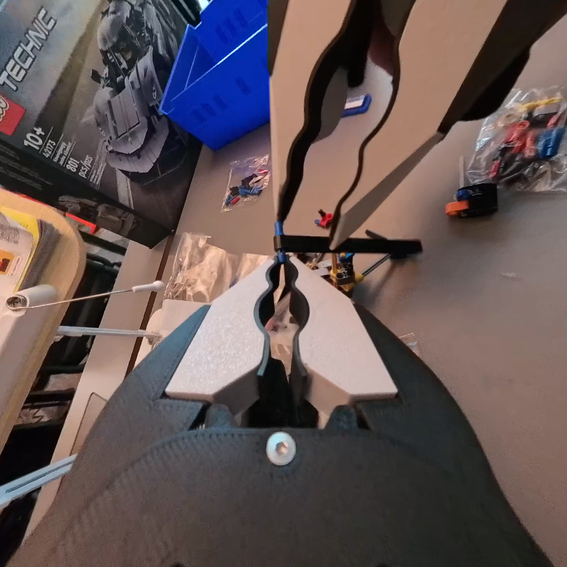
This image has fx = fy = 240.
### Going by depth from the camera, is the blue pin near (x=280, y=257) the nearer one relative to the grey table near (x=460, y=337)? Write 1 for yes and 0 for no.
1

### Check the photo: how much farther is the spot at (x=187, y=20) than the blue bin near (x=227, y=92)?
192.0 centimetres

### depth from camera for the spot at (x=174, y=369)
6.9 centimetres

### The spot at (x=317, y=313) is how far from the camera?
9.0 centimetres

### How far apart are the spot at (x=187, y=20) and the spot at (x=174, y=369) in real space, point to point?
344.9 centimetres

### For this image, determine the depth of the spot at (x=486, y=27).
7.0 centimetres

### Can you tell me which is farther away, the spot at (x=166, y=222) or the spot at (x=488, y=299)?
the spot at (x=166, y=222)

